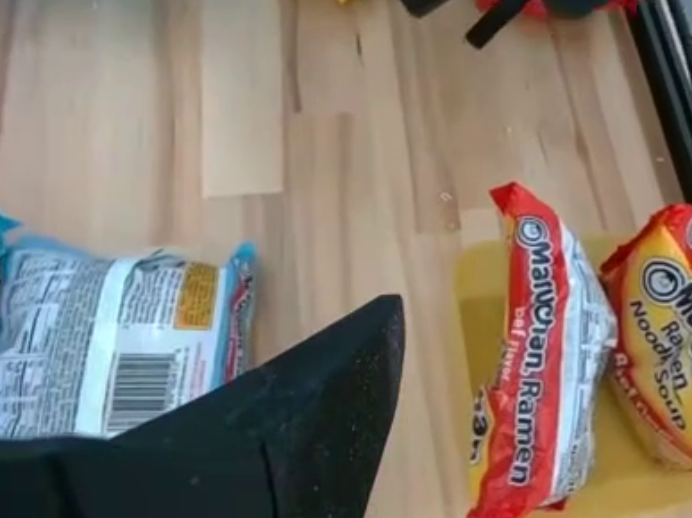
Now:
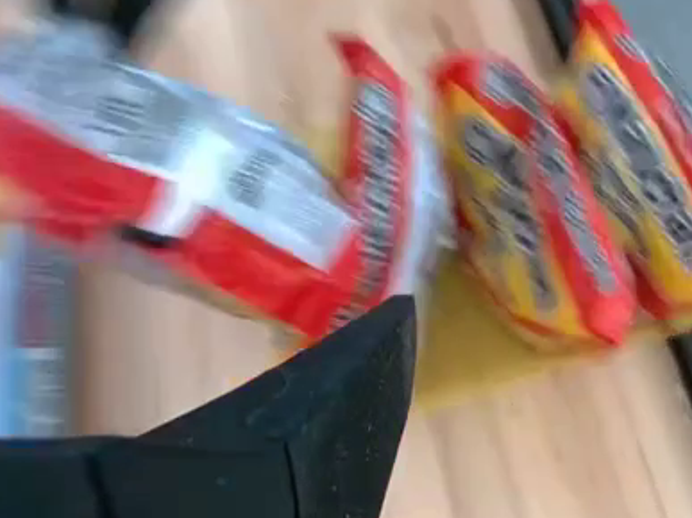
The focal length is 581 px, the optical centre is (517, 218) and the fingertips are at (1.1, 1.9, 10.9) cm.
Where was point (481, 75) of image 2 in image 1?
[689, 228]
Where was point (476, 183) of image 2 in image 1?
[649, 314]
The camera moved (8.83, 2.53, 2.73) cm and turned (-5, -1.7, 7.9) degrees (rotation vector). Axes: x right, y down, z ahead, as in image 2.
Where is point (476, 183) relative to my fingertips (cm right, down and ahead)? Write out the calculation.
Match in image 1: (649, 314)
Lens distortion: small
Without the rotation = (649, 314) rotated by (5, 1.7, -7.9) degrees = (674, 243)
Parallax in x = 674 − 476 = 198 px
Pixels from centre = 674 − 517 = 157 px
Depth = (focal length × move right − pixels from centre × move ahead) ÷ parallax = (581 × 8.83 − 157 × 2.73) ÷ 198 = (5130.23 − 428.61) ÷ 198 = 4701.62 ÷ 198 = 23.7 cm
Right of the camera = (x − centre x) × depth ÷ focal length = (476 − 517) × 23.7 ÷ 581 = -1.7 cm
Down from the camera = (y − centre y) × depth ÷ focal length = (183 − 218) × 23.7 ÷ 581 = -1.4 cm
From the fingertips = (right, down, depth) − fingertips = (-1.7, -1.4, 23.7) − (1.1, 1.9, 10.9) = (-2.8, -3.3, 12.8) cm
Is that point where the fingertips would close? no
